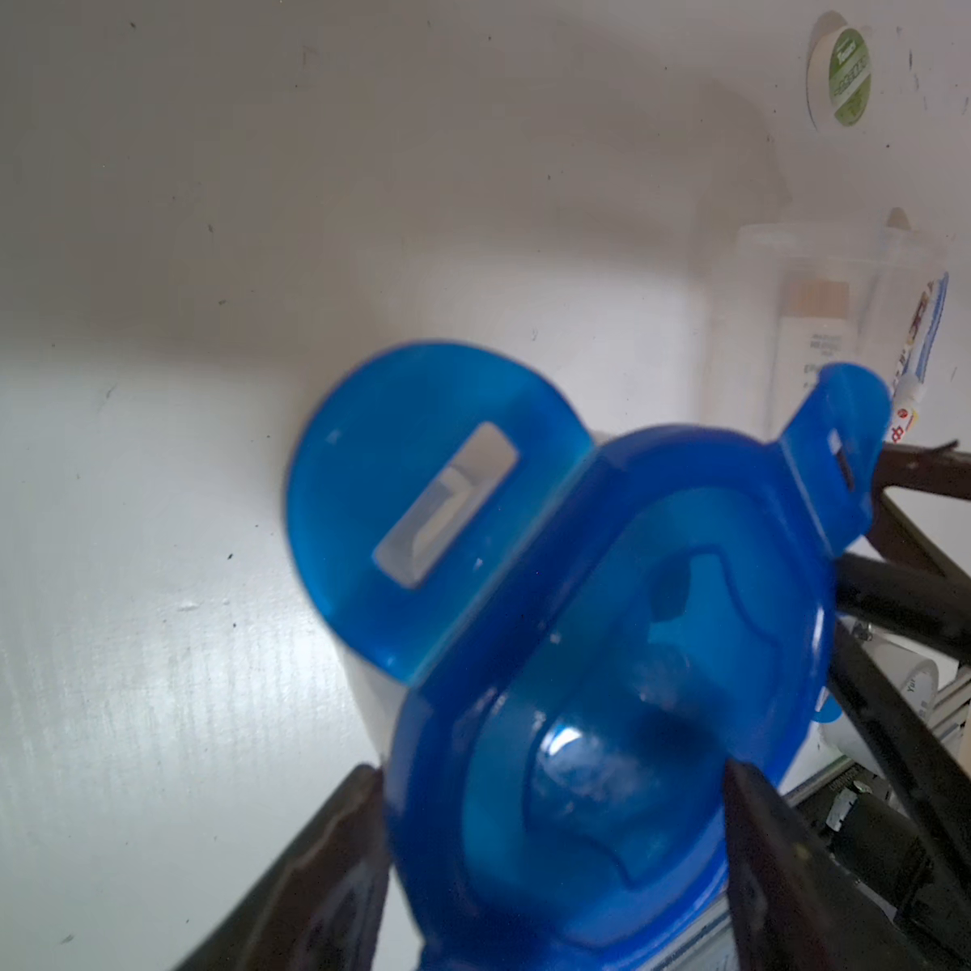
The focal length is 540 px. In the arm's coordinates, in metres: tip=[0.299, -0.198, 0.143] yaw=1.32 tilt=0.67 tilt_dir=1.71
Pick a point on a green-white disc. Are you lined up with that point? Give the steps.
Green-white disc: pixel (850, 78)
Where the gripper would land, going straight down: (349, 568)
Gap right in the image ≈ 0.277 m
Gap up in the image ≈ 0.203 m
Image right, in the arm's axes = (cos(yaw), sin(yaw)) = (cos(1.32), sin(1.32)) = (0.248, 0.969)
Image up, in the arm's axes = (-sin(yaw), cos(yaw)) = (-0.969, 0.248)
Move = gap right × image right + gap up × image up = 0.277 × (0.248, 0.969) + 0.203 × (-0.969, 0.248) = (-0.128, 0.319) m
Target = tip + move = (0.299, -0.198) + (-0.128, 0.319) = (0.171, 0.121) m
Length of the move = √((-0.128)² + 0.319²) = 0.344 m
Lined up (within 0.02 m)? 0.344 ≥ 0.02, so no
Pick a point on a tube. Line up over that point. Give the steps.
Tube: pixel (917, 335)
Where the gripper would land, going straight down: (349, 568)
Gap right in the image ≈ 0.401 m
Gap up in the image ≈ 0.078 m
Image right, in the arm's axes = (cos(yaw), sin(yaw)) = (cos(1.32), sin(1.32)) = (0.248, 0.969)
Image up, in the arm's axes = (-sin(yaw), cos(yaw)) = (-0.969, 0.248)
Move = gap right × image right + gap up × image up = 0.401 × (0.248, 0.969) + 0.078 × (-0.969, 0.248) = (0.024, 0.408) m
Target = tip + move = (0.299, -0.198) + (0.024, 0.408) = (0.323, 0.210) m
Length of the move = √(0.024² + 0.408²) = 0.409 m
Already lined up (within 0.02 m)? 0.409 ≥ 0.02, so no
